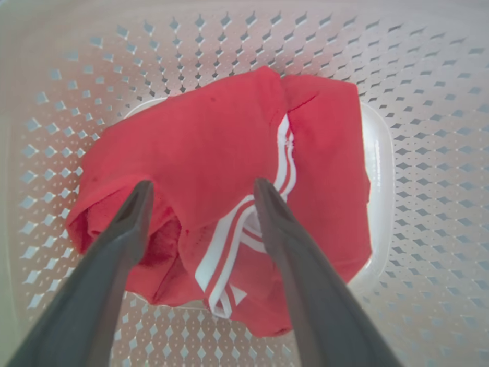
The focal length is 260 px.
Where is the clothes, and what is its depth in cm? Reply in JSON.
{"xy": [216, 142], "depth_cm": 15.2}
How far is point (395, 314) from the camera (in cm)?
20.8
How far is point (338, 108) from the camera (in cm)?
16.6
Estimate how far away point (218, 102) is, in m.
0.159
